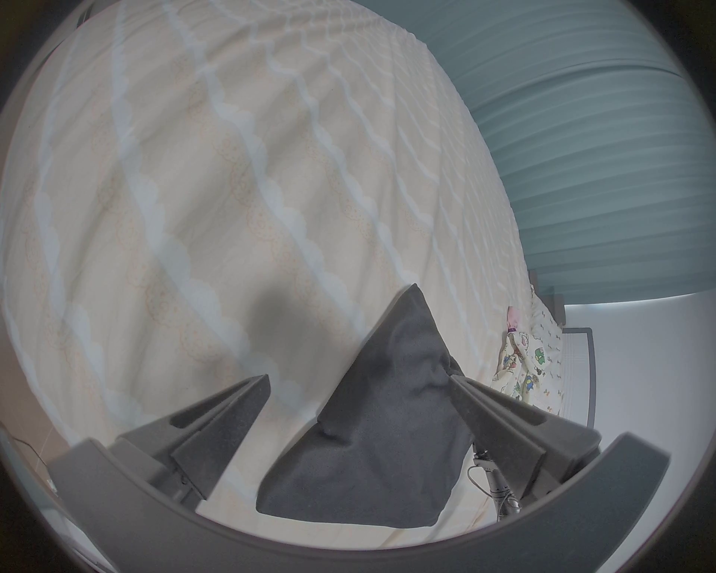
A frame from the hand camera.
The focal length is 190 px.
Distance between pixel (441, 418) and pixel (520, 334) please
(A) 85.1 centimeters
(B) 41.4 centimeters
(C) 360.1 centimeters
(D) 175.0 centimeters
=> (B)
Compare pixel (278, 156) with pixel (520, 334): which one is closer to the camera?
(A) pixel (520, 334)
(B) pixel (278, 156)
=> (B)
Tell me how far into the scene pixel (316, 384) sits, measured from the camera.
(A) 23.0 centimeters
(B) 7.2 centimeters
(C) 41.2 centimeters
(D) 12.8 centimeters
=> (D)
